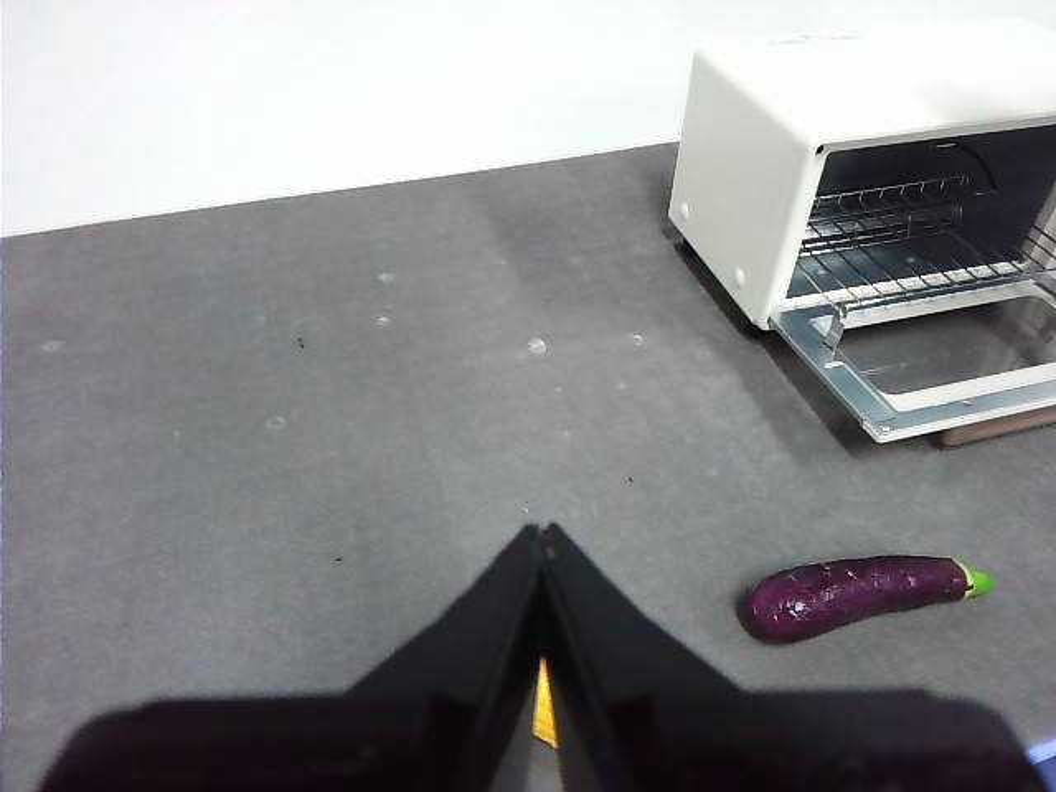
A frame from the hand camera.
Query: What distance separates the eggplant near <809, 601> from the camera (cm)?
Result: 45.2 cm.
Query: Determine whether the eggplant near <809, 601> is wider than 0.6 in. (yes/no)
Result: Yes.
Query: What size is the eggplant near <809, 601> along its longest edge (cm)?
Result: 14.9 cm.
